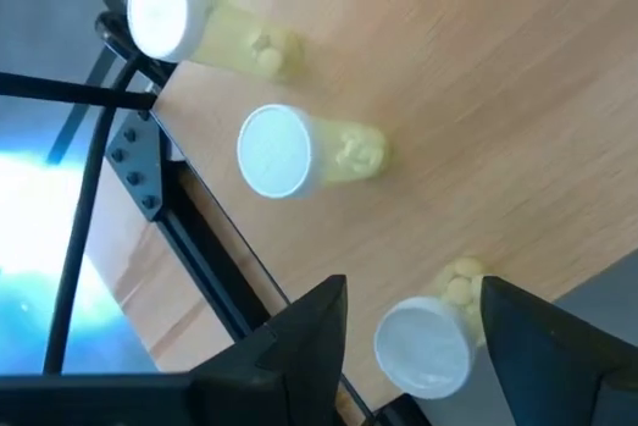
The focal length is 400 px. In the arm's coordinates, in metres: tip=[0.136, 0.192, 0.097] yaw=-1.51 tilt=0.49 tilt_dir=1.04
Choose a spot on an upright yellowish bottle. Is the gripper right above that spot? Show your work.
Upright yellowish bottle: at (426, 348)
Spot straight below the gripper: (415, 292)
Offset right in the image ≈ 0.005 m
Offset up in the image ≈ -0.012 m
Image right, in the arm's axes = (cos(yaw), sin(yaw)) = (cos(-1.51), sin(-1.51)) = (0.061, -0.998)
Image up, in the arm's axes = (-sin(yaw), cos(yaw)) = (0.998, 0.061)
Move = offset right · image right + offset up · image up = 0.005 · (0.061, -0.998) + (-0.012) · (0.998, 0.061) = (-0.012, -0.006) m
Target = tip + move = (0.136, 0.192) + (-0.012, -0.006) = (0.124, 0.186) m
Distance to move = √((-0.012)² + (-0.006)²) = 0.013 m
Lined up (within 0.02 m)? 0.013 < 0.02, so yes
